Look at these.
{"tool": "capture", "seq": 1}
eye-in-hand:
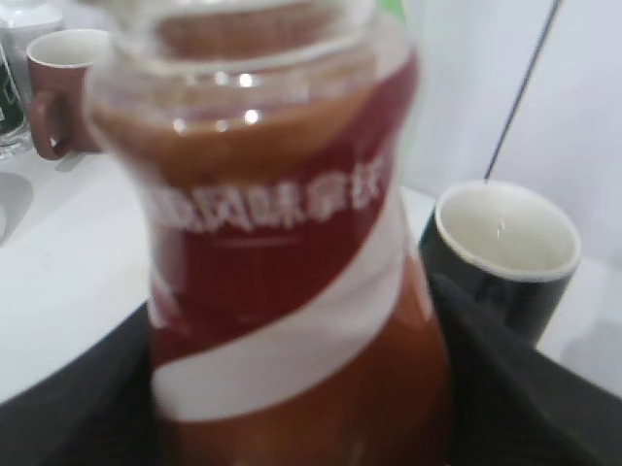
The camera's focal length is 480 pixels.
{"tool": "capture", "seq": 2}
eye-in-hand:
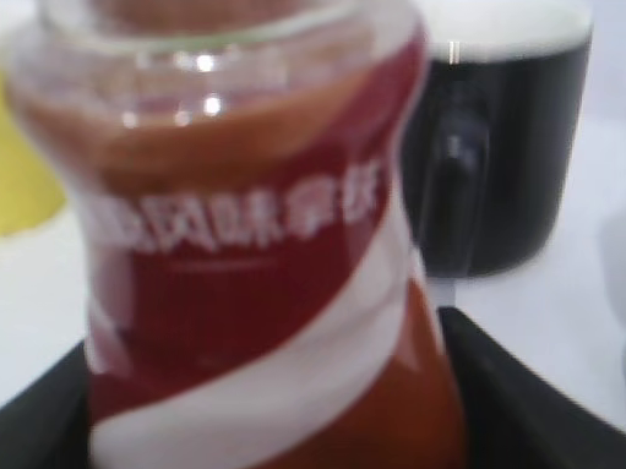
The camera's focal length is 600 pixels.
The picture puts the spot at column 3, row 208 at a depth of 238 millimeters.
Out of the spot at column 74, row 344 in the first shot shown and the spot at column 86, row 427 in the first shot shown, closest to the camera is the spot at column 86, row 427 in the first shot shown.
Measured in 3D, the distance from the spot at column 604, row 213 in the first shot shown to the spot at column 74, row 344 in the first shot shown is 356 millimeters.
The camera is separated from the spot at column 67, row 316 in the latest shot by 206 millimeters.
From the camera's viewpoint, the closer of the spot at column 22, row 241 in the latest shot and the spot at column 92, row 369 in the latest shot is the spot at column 92, row 369 in the latest shot.
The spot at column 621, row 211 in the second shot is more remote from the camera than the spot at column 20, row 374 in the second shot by 46 millimeters.
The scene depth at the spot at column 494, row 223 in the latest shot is 201 millimeters.
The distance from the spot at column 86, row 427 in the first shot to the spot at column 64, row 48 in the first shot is 445 millimeters.
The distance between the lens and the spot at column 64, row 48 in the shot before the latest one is 428 millimeters.
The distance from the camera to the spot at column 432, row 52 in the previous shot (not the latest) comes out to 342 millimeters.
